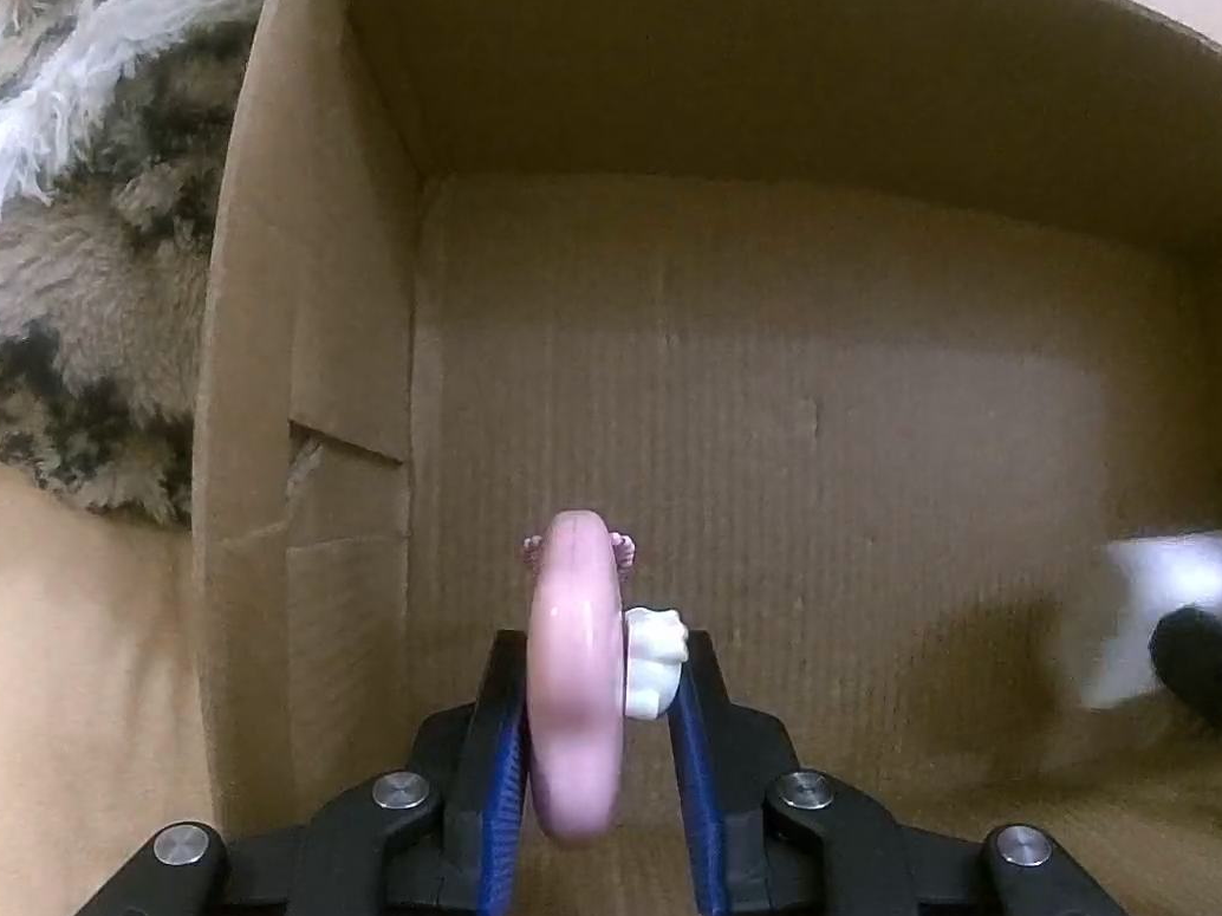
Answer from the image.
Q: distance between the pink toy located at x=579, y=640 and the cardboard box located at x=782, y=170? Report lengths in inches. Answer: It comes to 6 inches.
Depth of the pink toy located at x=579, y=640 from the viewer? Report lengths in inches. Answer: Around 4 inches.
